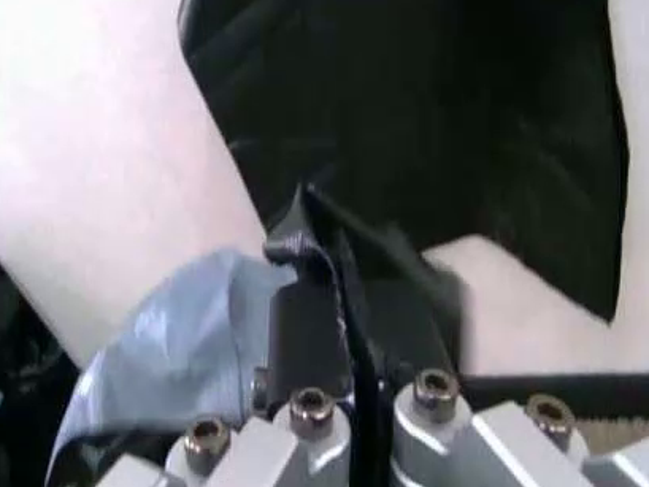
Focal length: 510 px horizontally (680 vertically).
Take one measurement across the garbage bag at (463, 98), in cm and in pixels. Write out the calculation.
Actual size ~ 25.7 cm
Opposite edges: (205, 98), (618, 98)
Size in pixels = 618 - 205 = 413 px
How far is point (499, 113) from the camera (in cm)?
37.1
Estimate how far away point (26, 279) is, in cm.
71.8
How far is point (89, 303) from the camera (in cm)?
71.1
